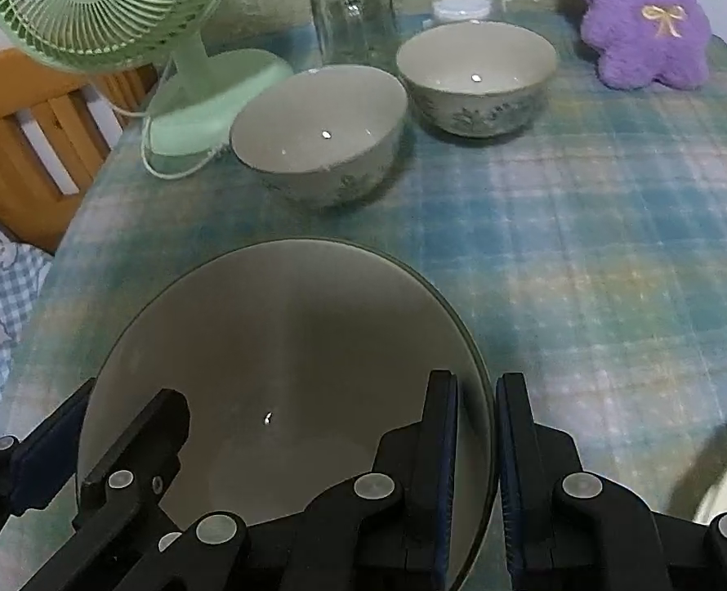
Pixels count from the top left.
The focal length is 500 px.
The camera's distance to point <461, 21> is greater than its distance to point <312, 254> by twenty-three centimetres.
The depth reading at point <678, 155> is thirty-four centimetres.
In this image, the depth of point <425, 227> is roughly thirty-four centimetres.
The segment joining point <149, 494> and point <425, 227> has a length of twenty-seven centimetres.
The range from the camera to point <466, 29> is thirty-eight centimetres.
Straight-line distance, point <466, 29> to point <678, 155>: twenty-one centimetres.
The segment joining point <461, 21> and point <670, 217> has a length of twenty-four centimetres.
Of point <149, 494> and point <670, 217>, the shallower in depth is point <149, 494>.
